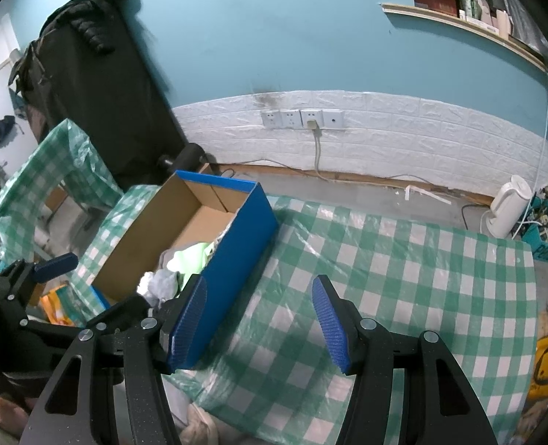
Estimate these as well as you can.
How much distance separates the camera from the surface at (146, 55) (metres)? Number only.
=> 0.726
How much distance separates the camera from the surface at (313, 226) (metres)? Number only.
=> 0.406
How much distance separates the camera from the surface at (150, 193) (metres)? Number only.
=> 0.608
